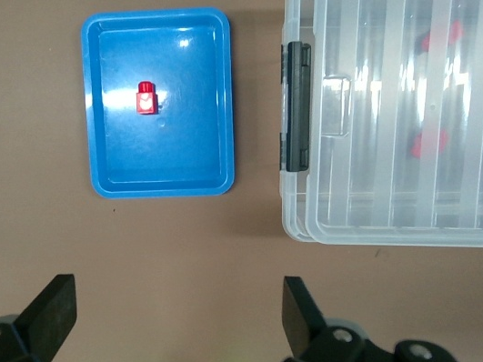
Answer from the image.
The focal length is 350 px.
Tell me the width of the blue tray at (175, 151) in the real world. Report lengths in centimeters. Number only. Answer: 26.2
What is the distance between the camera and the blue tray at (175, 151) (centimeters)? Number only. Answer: 66.8
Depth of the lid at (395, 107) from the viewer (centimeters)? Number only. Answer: 51.5
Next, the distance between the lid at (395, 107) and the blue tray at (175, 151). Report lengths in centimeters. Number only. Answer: 37.2
